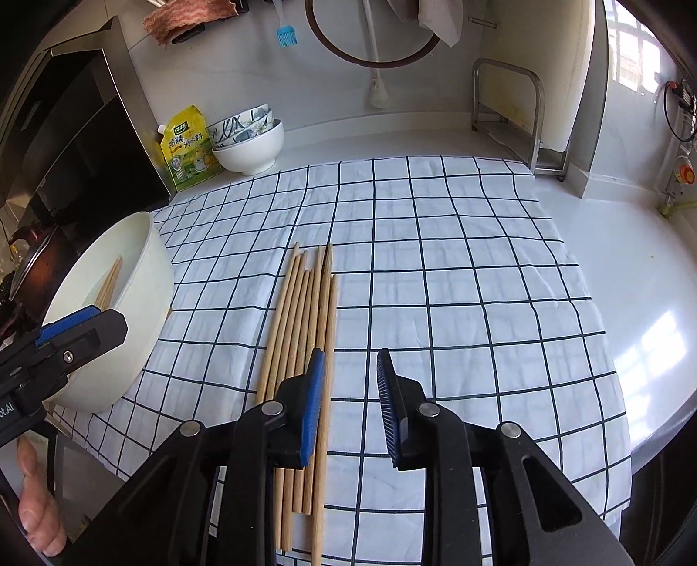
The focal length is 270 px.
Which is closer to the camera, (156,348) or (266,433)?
(266,433)

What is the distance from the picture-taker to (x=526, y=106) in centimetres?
24.2

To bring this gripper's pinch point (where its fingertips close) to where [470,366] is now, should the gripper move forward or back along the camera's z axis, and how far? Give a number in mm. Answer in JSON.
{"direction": "forward", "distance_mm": 45}

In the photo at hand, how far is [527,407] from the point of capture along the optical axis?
0.15 m

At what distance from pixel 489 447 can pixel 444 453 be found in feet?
0.06

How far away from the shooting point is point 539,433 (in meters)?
0.13

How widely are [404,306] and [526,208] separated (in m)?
0.21

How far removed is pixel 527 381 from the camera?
0.515 ft

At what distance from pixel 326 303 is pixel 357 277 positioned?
38 millimetres

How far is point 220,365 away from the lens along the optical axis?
0.675ft

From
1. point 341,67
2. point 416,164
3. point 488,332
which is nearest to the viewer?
point 488,332

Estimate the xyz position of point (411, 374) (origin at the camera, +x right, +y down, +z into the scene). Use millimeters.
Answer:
(43, 54, 181)

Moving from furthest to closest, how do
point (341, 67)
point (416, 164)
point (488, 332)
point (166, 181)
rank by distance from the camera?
point (166, 181) → point (341, 67) → point (416, 164) → point (488, 332)

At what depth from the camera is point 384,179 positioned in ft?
1.06

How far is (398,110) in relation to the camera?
1.382 feet

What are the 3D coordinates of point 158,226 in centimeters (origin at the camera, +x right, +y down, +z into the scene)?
(-35.7, -13.2, 39.2)

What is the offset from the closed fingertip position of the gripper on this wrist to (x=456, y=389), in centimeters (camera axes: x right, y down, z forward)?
(7.2, 2.7, 3.8)

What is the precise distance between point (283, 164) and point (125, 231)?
29.7cm

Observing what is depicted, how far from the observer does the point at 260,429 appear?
6.7 cm

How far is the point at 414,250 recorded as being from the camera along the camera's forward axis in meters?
0.25

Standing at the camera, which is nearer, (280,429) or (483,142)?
(280,429)

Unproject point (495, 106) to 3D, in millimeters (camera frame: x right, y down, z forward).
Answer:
(254, -334, 329)

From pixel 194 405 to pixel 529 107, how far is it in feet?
1.72

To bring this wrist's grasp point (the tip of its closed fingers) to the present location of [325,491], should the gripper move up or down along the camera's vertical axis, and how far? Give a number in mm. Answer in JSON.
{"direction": "down", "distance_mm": 89}

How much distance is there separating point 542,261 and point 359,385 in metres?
0.21

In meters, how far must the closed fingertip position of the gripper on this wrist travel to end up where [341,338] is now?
0.08

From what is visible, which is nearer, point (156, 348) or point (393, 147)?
point (156, 348)
